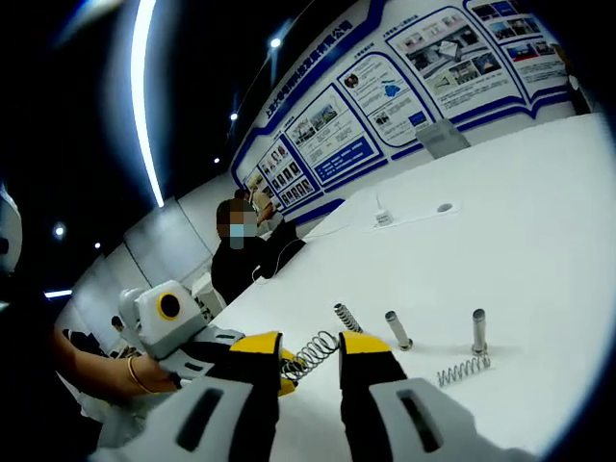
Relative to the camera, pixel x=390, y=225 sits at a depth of 20.1in.
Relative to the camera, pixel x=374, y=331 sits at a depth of 9.5in.
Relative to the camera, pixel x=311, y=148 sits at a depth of 108.5in.
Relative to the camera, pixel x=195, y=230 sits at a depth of 166.1in.
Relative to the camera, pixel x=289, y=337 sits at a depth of 13.4in.
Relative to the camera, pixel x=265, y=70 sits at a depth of 82.8in.
